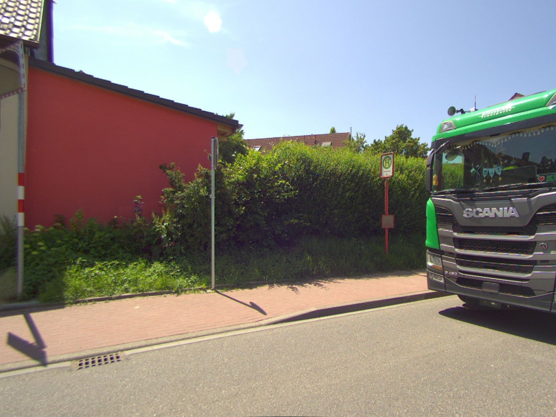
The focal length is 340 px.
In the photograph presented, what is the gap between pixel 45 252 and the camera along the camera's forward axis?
6286 millimetres

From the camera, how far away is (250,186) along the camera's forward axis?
810cm

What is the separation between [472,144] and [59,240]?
7.64 meters

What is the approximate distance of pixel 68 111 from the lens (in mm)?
8007

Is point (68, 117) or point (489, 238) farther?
point (68, 117)

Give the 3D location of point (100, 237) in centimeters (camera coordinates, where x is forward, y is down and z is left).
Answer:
(709, 57, 362)

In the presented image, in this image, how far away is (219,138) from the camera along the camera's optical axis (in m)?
10.3

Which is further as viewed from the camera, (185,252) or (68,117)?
(68,117)

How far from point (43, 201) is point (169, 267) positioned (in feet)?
11.3

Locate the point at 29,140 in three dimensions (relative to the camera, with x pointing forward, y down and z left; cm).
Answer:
(763, -142, 543)

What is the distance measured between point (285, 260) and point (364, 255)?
221 cm

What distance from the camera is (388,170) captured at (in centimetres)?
898

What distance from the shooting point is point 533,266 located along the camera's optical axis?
4610 millimetres

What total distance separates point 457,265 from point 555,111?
101 inches

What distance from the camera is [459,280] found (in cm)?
553

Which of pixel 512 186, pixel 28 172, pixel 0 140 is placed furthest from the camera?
pixel 28 172

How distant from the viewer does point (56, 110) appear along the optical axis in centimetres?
789

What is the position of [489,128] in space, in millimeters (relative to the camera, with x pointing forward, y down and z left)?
(5249, -1198, -3300)

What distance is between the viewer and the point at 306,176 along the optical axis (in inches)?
349

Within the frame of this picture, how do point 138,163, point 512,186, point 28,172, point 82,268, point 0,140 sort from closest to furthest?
point 512,186 < point 82,268 < point 0,140 < point 28,172 < point 138,163

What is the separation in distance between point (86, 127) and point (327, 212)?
20.2 ft

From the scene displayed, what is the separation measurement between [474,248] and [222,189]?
4.96m

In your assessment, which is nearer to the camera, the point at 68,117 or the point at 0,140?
the point at 0,140
